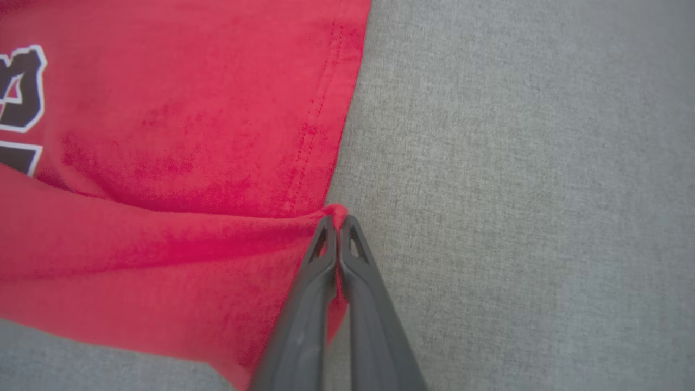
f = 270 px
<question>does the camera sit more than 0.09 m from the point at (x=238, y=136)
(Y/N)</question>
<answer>Y</answer>
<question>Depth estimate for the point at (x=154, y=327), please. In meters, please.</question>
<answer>About 0.105 m from the camera.</answer>
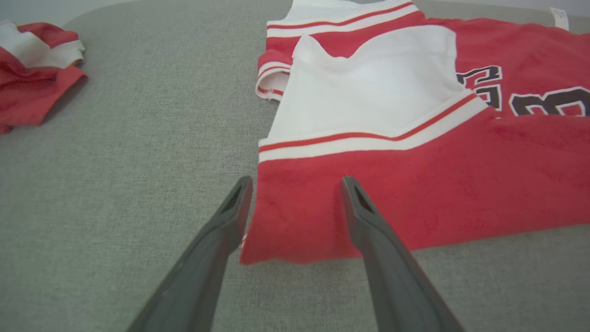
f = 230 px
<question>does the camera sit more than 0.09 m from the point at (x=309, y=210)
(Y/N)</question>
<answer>Y</answer>
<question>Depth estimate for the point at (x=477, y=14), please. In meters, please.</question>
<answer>About 0.266 m from the camera.</answer>
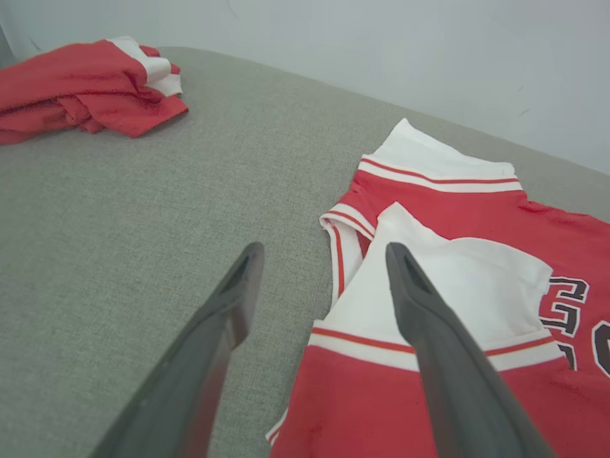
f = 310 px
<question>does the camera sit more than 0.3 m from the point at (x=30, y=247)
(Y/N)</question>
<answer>N</answer>
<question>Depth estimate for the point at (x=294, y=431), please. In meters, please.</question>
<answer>About 0.151 m from the camera.</answer>
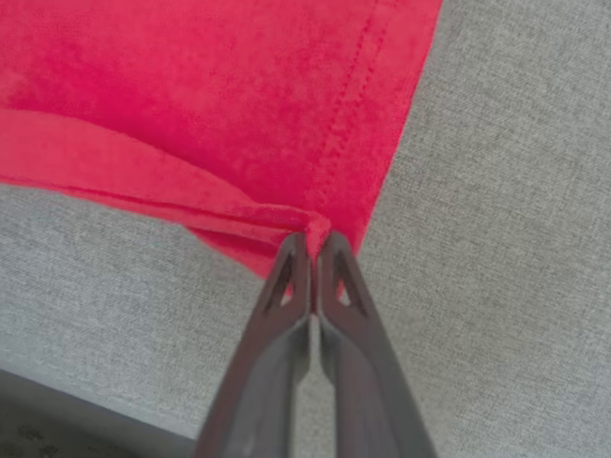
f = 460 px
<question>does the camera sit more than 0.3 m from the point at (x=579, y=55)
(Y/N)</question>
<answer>N</answer>
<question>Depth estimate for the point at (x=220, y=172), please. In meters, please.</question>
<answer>About 0.139 m from the camera.</answer>
